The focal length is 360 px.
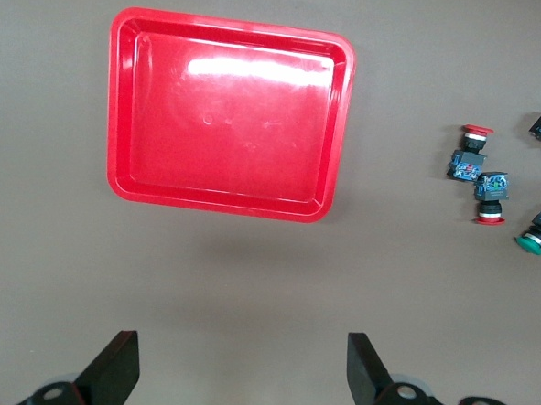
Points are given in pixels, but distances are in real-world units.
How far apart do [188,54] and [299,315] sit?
0.445 meters

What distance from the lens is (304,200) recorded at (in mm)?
551

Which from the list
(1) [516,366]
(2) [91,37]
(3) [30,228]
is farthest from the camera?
(1) [516,366]

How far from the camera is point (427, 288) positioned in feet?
1.918

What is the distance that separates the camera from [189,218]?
55.8 centimetres

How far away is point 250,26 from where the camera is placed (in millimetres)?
467

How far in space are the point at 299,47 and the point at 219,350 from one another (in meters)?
0.505

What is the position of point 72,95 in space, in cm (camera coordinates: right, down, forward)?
(-29.1, -15.8, 51.6)

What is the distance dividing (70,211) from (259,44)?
38.8cm

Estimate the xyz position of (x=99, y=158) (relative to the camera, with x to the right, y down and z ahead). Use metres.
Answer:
(-0.262, -0.067, 0.537)

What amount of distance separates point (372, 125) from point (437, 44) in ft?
0.461

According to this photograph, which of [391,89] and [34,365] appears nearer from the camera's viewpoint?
[391,89]

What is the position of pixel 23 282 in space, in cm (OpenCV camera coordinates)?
(-41.5, 13.4, 58.4)

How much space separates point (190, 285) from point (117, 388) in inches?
18.44

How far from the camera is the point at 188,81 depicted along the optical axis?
51.2cm

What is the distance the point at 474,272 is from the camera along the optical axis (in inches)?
22.78

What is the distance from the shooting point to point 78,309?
596 millimetres

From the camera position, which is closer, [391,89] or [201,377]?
[391,89]

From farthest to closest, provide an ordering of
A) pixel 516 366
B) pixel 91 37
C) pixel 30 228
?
1. pixel 516 366
2. pixel 30 228
3. pixel 91 37

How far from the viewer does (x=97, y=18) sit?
49.3cm

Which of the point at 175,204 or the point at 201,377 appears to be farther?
the point at 201,377

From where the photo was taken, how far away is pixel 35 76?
1.674ft

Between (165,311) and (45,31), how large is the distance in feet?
1.511
